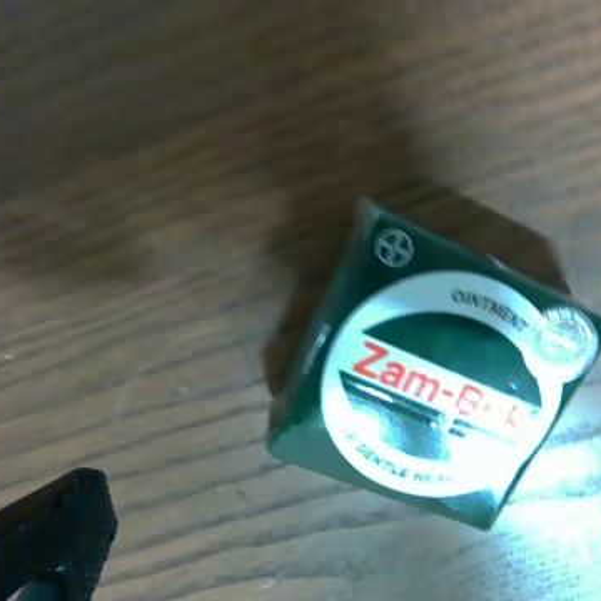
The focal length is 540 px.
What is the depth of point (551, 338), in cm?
12.4
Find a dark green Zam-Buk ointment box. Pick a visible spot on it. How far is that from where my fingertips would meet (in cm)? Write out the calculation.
Where the fingertips would meet: pixel (351, 494), depth ≈ 9.5 cm
Dark green Zam-Buk ointment box: pixel (449, 349), depth ≈ 12.2 cm
Ahead = object depth - fingertip depth = 12.2 - 9.5 = 2.7 cm
Right of the fingertips ≈ 2.2 cm
Down from the fingertips ≈ -2.3 cm
Total distance = √(ahead² + right² + down²) = √(2.7² + 2.2² + (-2.3)²) = 4.2 cm
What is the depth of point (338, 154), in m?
0.14
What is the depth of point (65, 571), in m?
0.08
